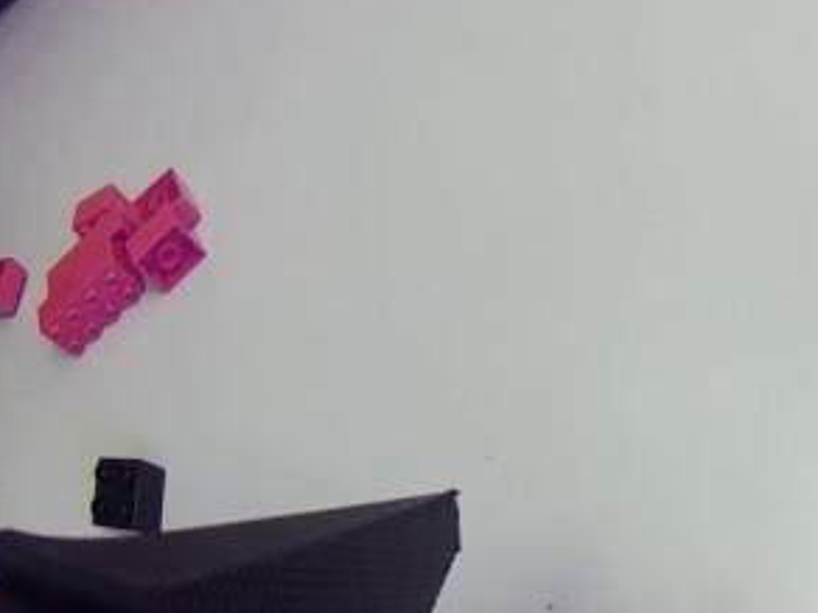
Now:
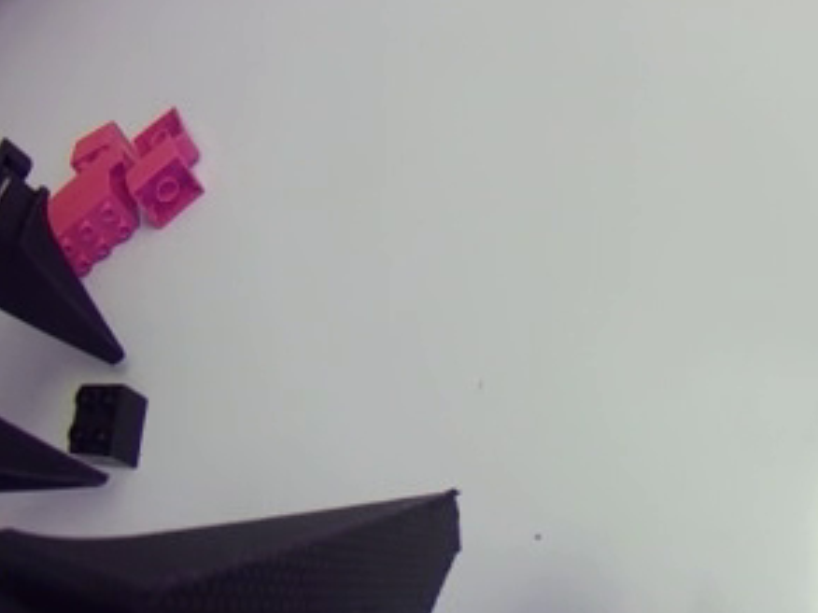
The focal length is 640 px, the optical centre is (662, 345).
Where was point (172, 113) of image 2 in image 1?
[170, 174]
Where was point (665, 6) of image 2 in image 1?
[661, 40]
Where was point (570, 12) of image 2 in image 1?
[564, 51]
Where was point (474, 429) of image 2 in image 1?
[482, 498]
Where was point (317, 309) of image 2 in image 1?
[324, 377]
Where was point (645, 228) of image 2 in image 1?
[645, 286]
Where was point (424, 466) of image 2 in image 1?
hidden
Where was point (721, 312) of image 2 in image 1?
[722, 372]
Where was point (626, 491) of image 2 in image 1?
[630, 556]
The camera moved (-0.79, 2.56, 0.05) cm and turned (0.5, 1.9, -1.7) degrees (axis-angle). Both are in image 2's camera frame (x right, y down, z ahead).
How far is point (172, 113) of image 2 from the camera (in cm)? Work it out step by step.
In image 1: (170, 174)
Lens distortion: too large to triangulate
Depth by eye ≈ 24.7 cm
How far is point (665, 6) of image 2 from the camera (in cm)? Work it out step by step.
In image 1: (661, 40)
Lens distortion: too large to triangulate
Depth by eye ≈ 32.3 cm
